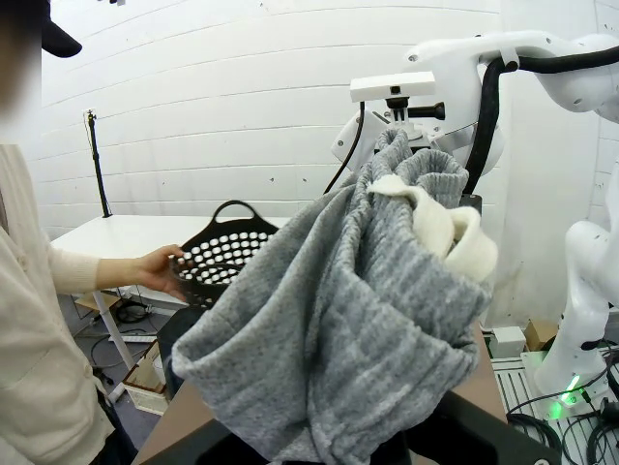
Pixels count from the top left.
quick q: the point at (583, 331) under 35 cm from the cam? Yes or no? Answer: no
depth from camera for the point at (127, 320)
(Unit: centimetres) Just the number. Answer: 193.8
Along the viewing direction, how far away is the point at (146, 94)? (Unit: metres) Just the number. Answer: 1.761
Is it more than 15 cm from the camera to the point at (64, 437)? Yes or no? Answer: yes
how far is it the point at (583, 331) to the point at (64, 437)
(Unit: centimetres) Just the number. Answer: 94.4
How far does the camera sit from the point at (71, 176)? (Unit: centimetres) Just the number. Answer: 205.6
